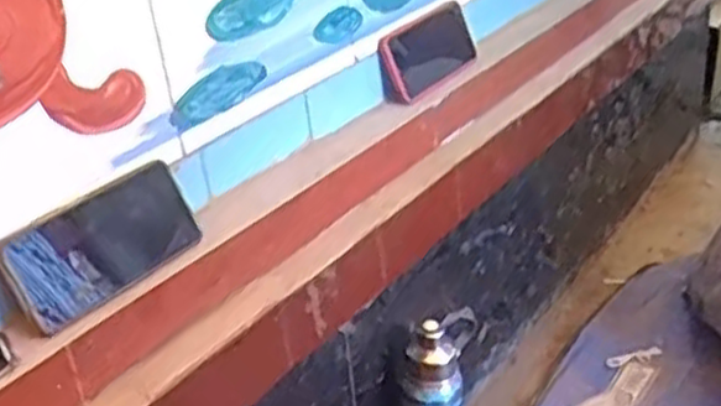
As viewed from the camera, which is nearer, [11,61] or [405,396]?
[11,61]

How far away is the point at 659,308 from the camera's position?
4.381 feet

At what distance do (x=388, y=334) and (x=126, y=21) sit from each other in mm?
467

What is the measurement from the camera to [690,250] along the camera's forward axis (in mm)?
1418

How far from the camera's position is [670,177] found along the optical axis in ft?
4.990

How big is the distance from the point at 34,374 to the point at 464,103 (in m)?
0.624

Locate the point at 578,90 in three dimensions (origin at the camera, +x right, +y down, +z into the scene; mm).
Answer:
(280, -144, 1165)

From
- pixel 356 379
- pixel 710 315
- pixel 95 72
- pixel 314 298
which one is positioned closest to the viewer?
pixel 95 72

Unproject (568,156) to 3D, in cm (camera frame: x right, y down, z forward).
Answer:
(28.9, -6.5, 126.5)

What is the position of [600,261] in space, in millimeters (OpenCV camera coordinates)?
(376, 92, 1427)

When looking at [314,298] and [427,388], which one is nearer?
[314,298]

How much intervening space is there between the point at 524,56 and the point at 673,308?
43.5 cm

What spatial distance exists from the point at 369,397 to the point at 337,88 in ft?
1.104

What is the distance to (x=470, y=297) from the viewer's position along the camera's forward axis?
1.167m

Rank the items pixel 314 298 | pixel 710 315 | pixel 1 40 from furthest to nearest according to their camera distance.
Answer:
1. pixel 710 315
2. pixel 314 298
3. pixel 1 40

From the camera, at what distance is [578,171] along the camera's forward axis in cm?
130.8

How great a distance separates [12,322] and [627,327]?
0.928 meters

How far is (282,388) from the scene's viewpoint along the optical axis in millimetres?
877

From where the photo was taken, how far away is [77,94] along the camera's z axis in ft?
2.204

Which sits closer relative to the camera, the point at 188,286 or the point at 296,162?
the point at 188,286

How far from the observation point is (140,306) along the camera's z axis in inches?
27.98

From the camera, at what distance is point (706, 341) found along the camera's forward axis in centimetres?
118.6

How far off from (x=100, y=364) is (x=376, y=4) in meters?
0.442
